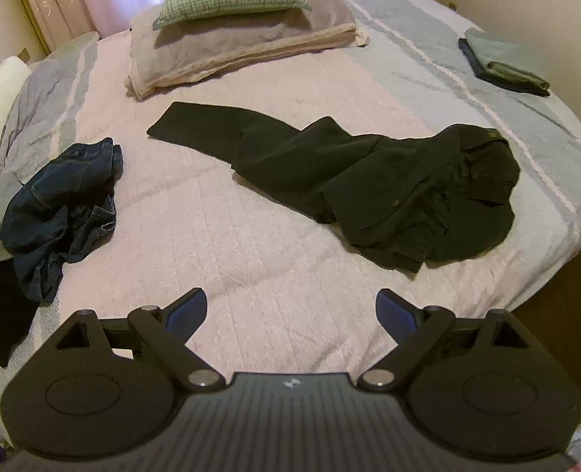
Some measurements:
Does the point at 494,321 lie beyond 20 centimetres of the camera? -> No
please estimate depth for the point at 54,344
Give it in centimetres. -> 6.5
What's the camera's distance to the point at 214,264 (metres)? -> 0.455
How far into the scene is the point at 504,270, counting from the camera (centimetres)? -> 41.9
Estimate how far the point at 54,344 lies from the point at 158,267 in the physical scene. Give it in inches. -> 16.6
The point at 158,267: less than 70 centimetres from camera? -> Yes
